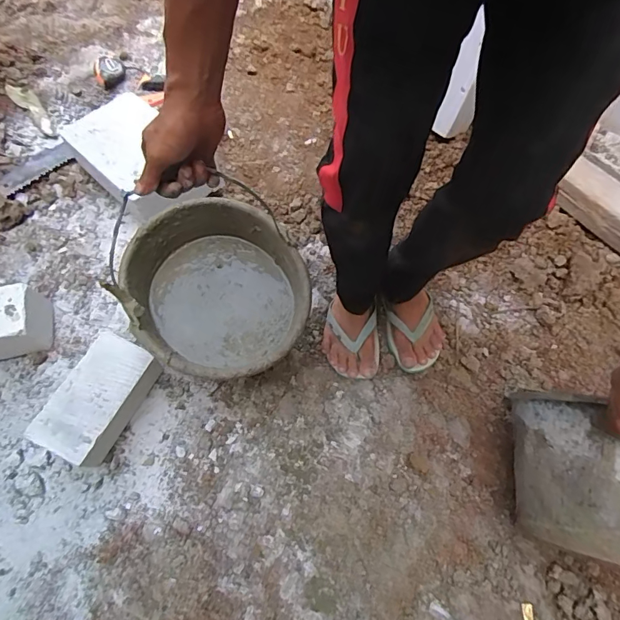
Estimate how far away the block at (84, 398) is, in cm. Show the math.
Endpoints: (134, 343), (58, 456)
Actual size ~ 22.9 cm
Apparent size = sqrt((134 - 58)**2 + (456 - 343)**2) = 136 px
Focal length ~ 440 px
Depth = focal length * actual size / apparent size = 440 * 22.9 / 136 = 74.1 cm
